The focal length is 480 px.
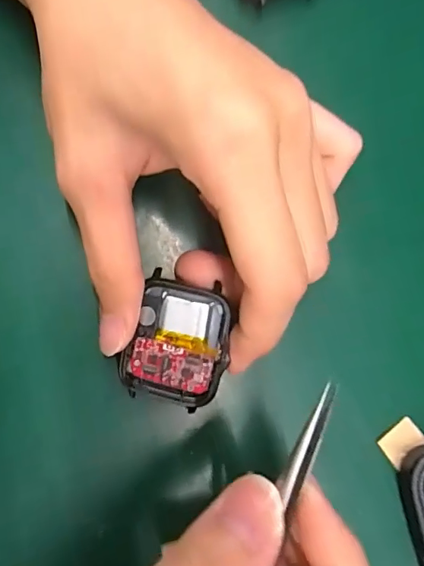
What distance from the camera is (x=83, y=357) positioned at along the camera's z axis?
0.833ft

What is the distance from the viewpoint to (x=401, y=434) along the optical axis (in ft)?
0.66

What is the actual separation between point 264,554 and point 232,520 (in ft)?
0.03

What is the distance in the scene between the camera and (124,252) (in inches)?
6.41

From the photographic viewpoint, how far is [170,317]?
0.597 ft

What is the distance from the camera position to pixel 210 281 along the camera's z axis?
18.2 cm

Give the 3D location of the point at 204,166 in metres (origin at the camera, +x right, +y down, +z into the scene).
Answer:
(-0.003, -0.034, 0.133)

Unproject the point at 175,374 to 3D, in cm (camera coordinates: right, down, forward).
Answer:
(-1.6, 3.2, 18.4)

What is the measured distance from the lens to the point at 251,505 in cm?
14.4

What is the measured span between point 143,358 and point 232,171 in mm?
85

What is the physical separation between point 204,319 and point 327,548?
2.99 inches

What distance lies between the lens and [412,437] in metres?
0.20

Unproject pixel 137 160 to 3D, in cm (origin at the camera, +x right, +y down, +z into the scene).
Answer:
(-2.6, -4.2, 15.2)

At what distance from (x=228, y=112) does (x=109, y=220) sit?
0.06m

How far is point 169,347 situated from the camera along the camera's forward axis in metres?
0.18

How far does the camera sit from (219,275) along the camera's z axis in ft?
0.60
